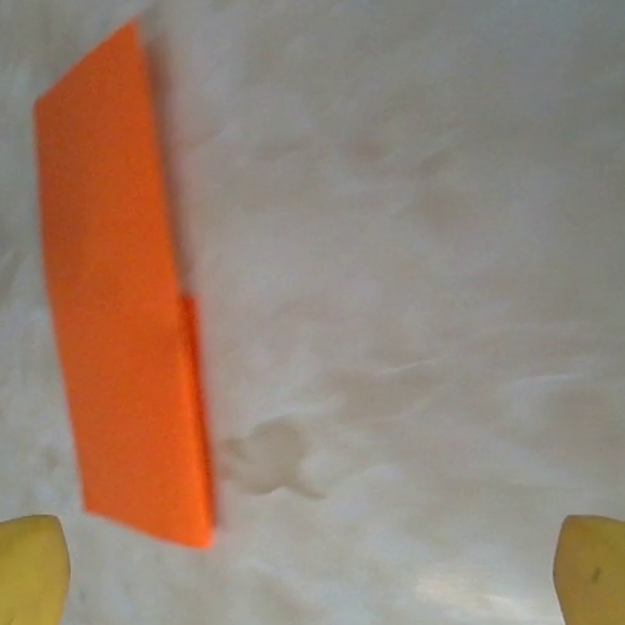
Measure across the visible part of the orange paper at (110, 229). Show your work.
True size ≈ 19.9 cm
Opposite edges: (83, 60), (159, 536)
Size in pixels = √((159 − 83)² + (536 − 60)²) = 482 px
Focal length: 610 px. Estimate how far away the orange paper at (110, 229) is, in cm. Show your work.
Depth = focal length × true size ÷ size in pixels = 610 × 19.9 ÷ 482 = 25.2 cm
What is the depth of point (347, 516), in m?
0.19
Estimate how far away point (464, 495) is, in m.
0.17
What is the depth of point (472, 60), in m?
0.15
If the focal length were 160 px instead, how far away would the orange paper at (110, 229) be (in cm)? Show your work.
Depth = focal length × true size ÷ size in pixels = 160 × 19.9 ÷ 482 = 6.6 cm
